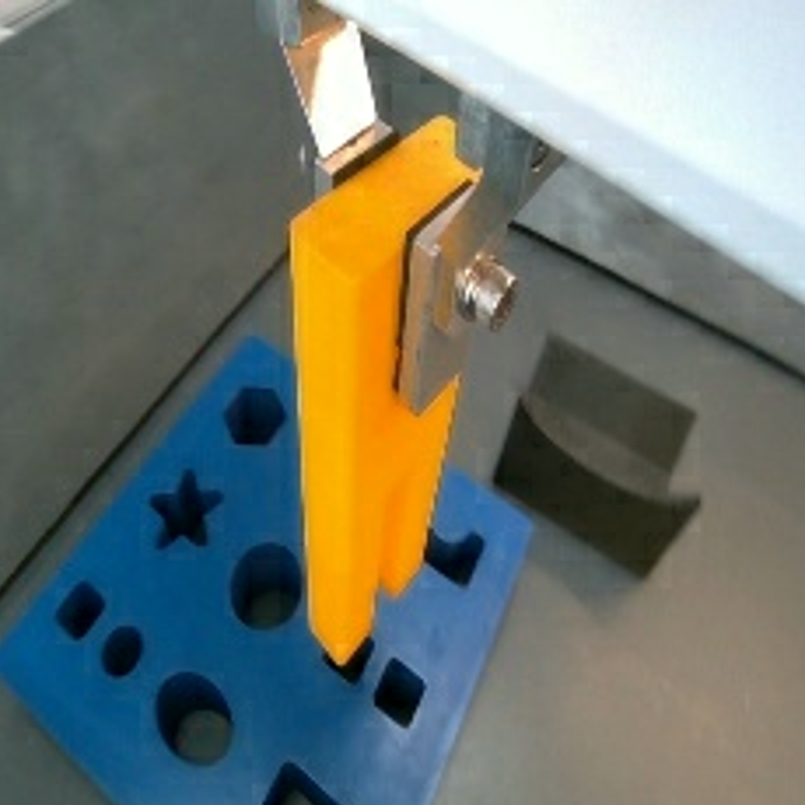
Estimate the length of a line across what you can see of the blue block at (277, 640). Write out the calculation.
Actual size ≈ 22.4 cm
Edge pixels: (110, 510), (441, 768)
Size in pixels = √((441 - 110)² + (768 - 510)²) = 420 px
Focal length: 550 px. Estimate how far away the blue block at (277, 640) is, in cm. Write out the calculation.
Distance from the camera = focal length × actual size / size in pixels = 550 × 22.4 / 420 = 29.3 cm
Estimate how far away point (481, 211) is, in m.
0.11
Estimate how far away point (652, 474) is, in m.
0.42
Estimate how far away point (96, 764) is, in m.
0.27
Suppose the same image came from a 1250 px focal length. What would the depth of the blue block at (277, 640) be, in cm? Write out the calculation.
Distance from the camera = focal length × actual size / size in pixels = 1250 × 22.4 / 420 = 66.7 cm
